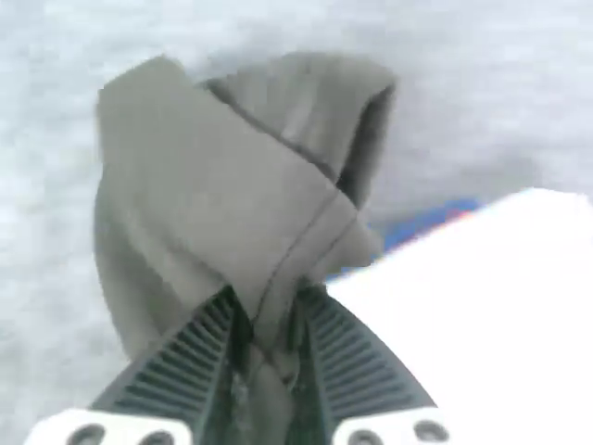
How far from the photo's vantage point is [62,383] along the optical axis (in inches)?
9.90

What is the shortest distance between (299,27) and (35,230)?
0.211 metres

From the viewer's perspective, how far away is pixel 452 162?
311 mm

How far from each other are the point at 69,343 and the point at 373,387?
0.758 ft

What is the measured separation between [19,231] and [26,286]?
0.033 metres

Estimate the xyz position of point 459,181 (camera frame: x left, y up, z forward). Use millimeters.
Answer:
(-115, 31, 313)

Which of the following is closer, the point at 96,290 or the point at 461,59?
the point at 96,290

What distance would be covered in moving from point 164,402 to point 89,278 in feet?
0.667

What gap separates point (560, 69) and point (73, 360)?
1.332 feet

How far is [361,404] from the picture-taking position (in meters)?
0.083

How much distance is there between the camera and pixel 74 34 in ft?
0.838

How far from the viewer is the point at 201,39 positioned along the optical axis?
27.1 cm

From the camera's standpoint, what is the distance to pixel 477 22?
0.314 m

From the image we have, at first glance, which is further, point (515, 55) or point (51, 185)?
point (515, 55)

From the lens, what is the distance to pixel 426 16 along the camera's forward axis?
0.305 metres

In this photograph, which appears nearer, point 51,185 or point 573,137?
point 51,185

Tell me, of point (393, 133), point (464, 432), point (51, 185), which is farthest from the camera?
point (393, 133)

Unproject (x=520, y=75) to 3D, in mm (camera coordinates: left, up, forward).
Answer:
(-165, 114, 323)

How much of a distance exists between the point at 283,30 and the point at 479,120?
0.159 meters

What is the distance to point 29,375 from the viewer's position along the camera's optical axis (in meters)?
0.248

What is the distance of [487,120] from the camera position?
1.041 ft

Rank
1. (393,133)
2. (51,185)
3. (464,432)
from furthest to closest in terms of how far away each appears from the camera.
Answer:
(393,133), (51,185), (464,432)

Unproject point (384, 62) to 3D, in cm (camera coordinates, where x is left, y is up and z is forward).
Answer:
(-5.6, 11.4, 29.8)
